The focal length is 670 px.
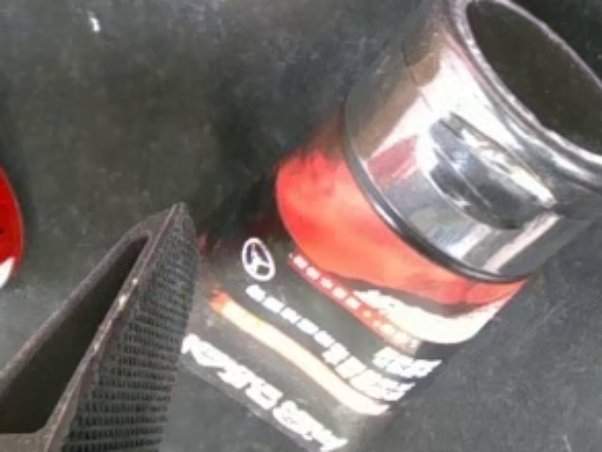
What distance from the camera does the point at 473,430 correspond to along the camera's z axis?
0.175 meters

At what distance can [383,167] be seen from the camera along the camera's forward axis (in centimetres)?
10.7

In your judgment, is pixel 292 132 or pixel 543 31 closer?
pixel 543 31

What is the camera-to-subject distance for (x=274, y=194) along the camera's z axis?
130 mm

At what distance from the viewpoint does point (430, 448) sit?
0.181 meters

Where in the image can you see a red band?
[401,264]

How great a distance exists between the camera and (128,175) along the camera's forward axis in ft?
0.560

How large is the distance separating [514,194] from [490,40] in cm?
2.5

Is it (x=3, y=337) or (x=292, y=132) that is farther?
(x=3, y=337)

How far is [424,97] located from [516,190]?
0.066 ft

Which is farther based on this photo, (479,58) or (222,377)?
(222,377)

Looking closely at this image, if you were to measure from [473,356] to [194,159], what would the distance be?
0.085 metres

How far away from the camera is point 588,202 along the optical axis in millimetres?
101

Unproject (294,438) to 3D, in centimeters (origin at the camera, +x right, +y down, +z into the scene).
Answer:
(-0.1, 6.0, 18.9)

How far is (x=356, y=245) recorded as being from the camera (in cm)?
11.7

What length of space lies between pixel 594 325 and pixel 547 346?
1.3 centimetres

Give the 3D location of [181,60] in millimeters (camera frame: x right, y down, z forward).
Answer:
(-26, -37, 155)

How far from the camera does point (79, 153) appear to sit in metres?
0.171
